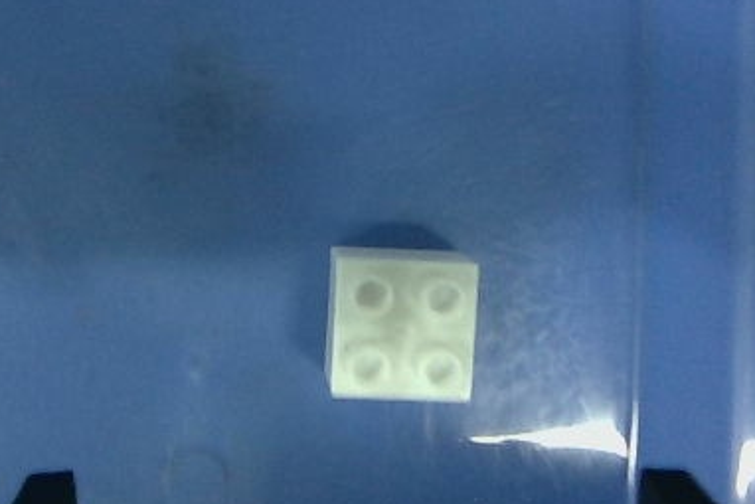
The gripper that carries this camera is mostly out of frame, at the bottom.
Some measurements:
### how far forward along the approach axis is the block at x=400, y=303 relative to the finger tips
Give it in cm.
Roughly 7.5 cm ahead of the tips.

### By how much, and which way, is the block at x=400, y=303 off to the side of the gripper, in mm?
About 16 mm right.

